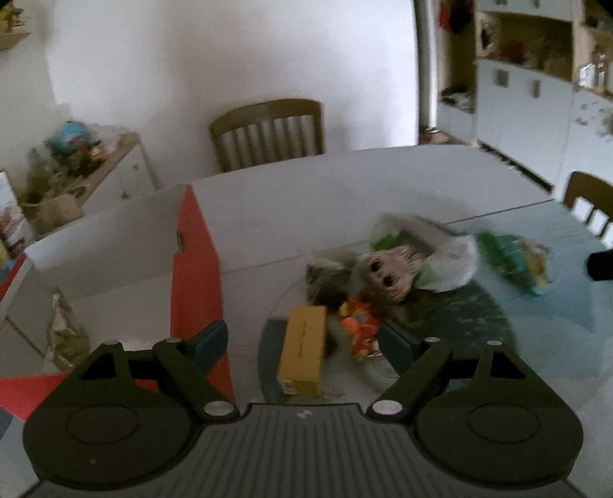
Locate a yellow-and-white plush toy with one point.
I can't spot any yellow-and-white plush toy.
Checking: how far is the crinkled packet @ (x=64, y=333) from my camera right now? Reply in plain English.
Depth: 214 mm.
